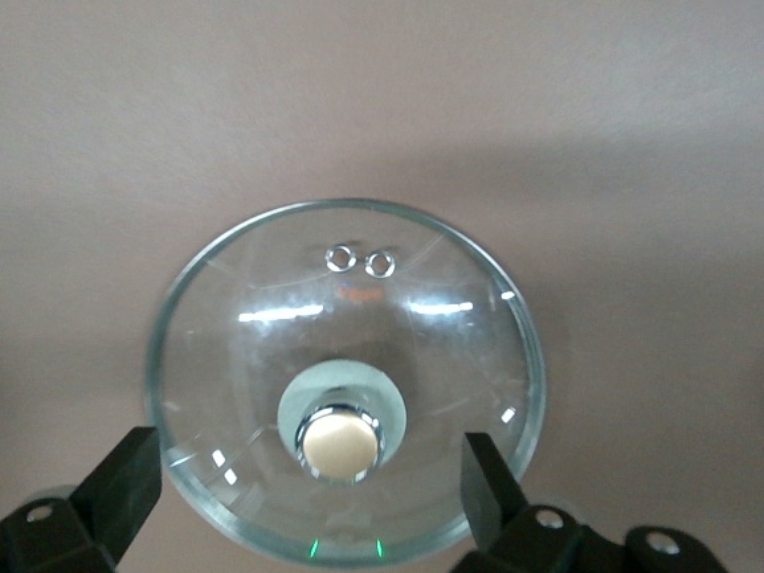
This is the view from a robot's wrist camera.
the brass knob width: 4 centimetres
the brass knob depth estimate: 26 centimetres
